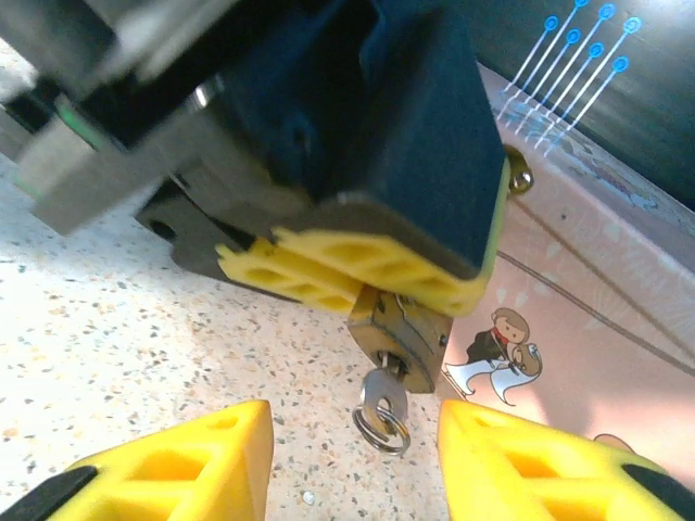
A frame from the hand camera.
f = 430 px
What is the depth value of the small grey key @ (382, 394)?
9.5 cm
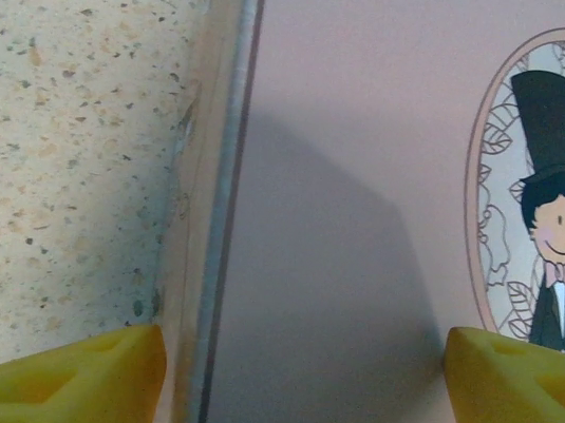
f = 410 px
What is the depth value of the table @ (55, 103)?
14.0 cm
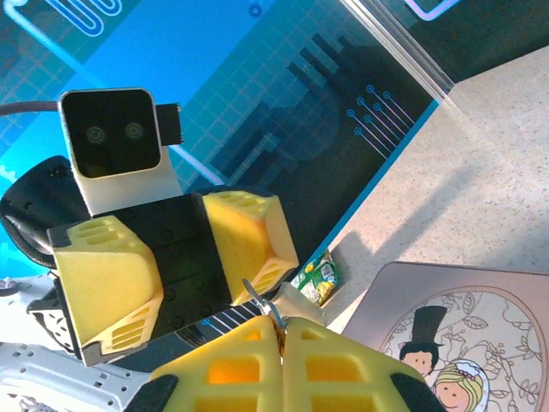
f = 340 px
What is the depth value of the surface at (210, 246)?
18.3 cm
